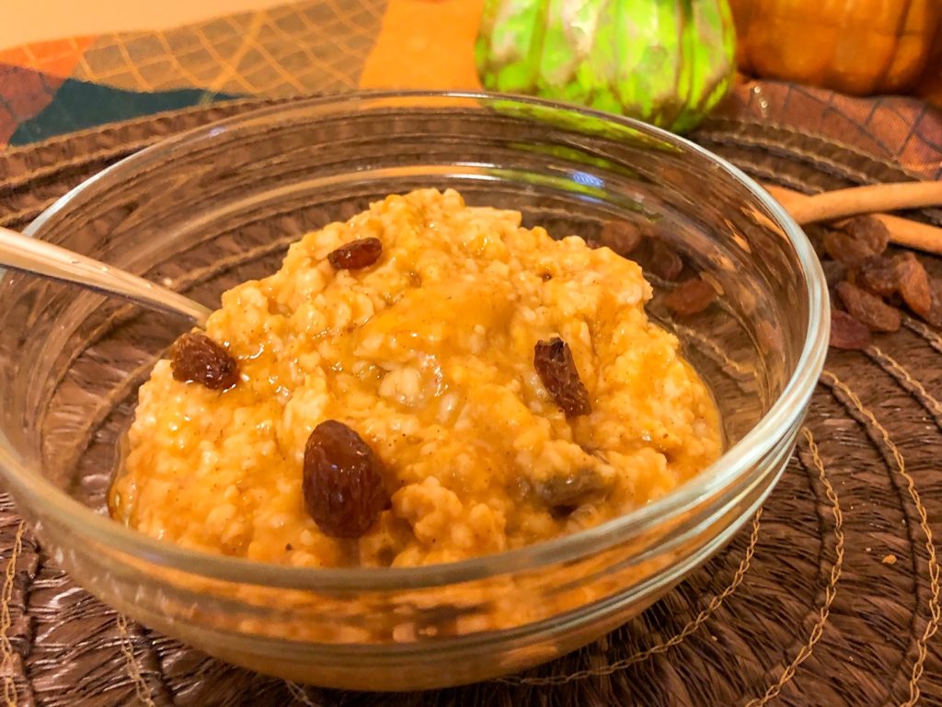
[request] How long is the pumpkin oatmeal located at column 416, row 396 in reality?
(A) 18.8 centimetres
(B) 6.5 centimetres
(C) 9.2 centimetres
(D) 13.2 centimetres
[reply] C
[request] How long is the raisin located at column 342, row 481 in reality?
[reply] 1.8 centimetres
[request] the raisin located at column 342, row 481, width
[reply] 1.2 centimetres
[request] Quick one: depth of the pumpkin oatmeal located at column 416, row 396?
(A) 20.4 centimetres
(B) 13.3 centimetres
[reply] A
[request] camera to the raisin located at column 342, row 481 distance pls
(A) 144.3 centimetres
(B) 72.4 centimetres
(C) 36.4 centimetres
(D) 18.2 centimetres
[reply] D
